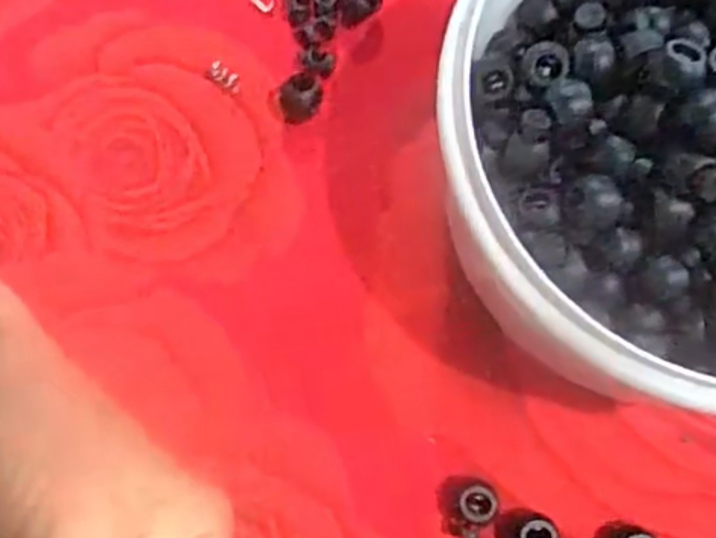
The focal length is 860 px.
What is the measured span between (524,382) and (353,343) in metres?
0.06

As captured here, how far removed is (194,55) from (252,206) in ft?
0.20

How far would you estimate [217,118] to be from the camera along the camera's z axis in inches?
12.25

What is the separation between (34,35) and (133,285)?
3.95 inches

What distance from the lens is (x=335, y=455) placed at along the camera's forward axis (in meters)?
0.28

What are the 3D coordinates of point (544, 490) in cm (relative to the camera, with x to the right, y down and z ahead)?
(6.1, 7.3, 28.1)

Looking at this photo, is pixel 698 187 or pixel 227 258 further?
pixel 227 258

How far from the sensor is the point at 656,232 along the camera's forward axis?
0.26 metres

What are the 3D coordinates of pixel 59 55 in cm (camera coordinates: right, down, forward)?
(-10.7, -7.6, 31.4)

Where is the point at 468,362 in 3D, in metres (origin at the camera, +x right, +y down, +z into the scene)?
(0.037, 0.032, 0.289)

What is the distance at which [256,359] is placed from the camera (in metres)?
0.29

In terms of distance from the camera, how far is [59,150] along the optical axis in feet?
0.99

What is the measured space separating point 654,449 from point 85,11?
0.25 metres

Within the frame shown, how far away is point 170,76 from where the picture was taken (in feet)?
1.03

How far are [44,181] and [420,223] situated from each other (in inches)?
5.15

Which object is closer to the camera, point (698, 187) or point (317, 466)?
point (698, 187)

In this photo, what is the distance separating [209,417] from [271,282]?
0.05 meters

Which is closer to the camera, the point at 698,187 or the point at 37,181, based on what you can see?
the point at 698,187

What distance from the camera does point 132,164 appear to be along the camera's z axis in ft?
1.00

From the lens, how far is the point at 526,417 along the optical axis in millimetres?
287

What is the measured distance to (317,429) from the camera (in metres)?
0.28
